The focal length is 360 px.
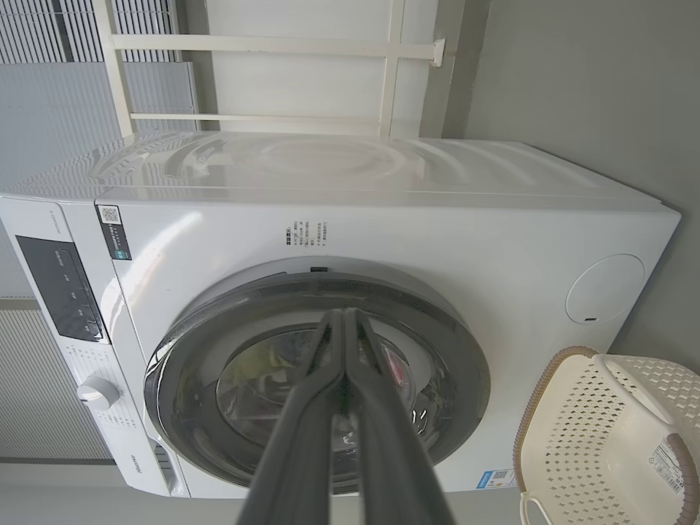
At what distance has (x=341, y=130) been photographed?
3.434 ft

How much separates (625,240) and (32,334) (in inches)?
70.95

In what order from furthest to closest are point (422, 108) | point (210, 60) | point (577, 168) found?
1. point (422, 108)
2. point (210, 60)
3. point (577, 168)

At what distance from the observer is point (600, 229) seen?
1.338ft

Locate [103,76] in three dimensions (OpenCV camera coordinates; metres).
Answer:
(-0.666, -0.502, 0.906)

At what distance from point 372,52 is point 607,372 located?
2.909 ft

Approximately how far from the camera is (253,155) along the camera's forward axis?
1.666ft

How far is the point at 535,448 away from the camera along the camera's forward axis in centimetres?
54.4

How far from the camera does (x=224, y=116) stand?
38.32 inches

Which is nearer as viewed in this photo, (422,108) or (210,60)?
(210,60)

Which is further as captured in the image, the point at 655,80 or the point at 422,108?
the point at 422,108

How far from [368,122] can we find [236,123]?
1.248 feet

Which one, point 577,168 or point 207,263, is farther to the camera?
point 577,168

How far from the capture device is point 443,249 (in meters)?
0.40

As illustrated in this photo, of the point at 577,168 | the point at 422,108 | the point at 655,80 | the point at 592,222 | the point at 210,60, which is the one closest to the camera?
the point at 592,222

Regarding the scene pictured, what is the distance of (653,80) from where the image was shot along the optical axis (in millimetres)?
463

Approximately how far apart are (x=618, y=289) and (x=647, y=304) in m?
0.06

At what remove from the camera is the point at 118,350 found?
1.480 ft

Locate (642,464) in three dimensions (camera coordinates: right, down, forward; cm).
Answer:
(39.7, 27.5, 48.3)

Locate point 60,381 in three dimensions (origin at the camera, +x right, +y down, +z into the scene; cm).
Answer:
(-123.6, 51.0, 142.6)

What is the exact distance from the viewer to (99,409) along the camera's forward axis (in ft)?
1.62

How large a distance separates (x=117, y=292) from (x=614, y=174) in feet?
2.25

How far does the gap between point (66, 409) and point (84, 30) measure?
1.56 meters
